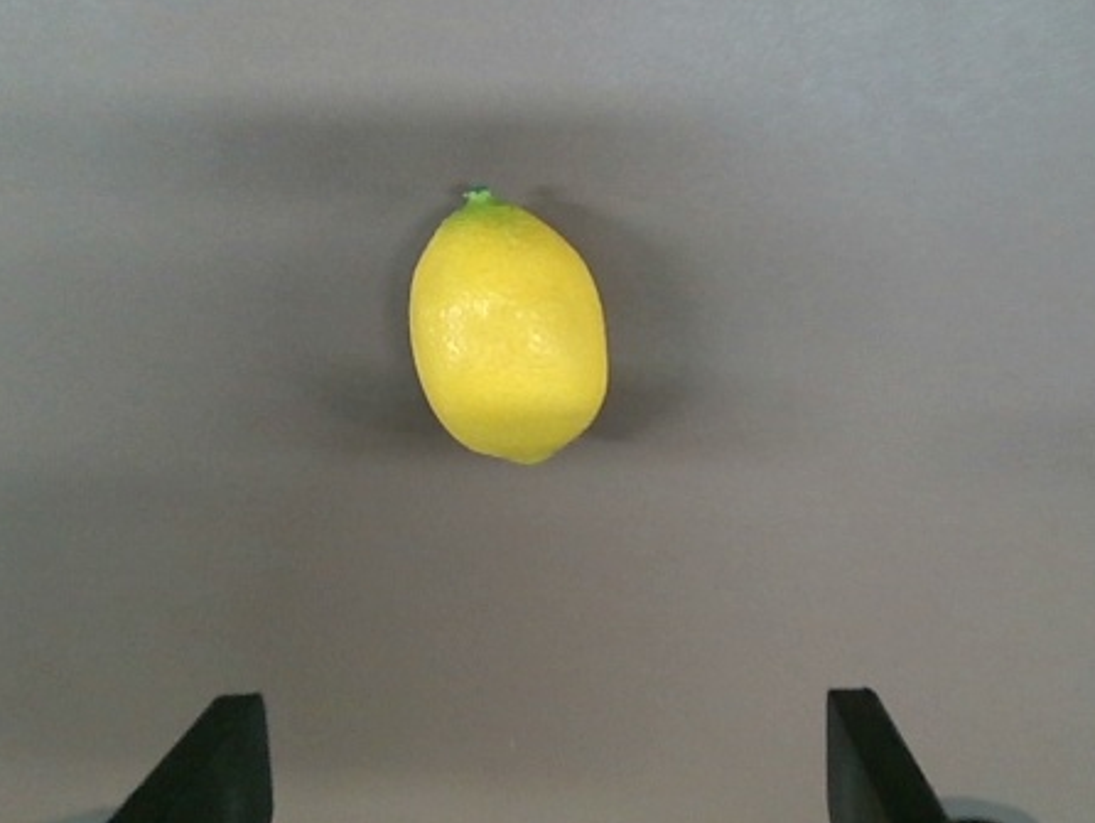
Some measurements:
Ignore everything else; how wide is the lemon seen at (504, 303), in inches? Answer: 2.4
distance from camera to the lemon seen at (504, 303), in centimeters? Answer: 29.1
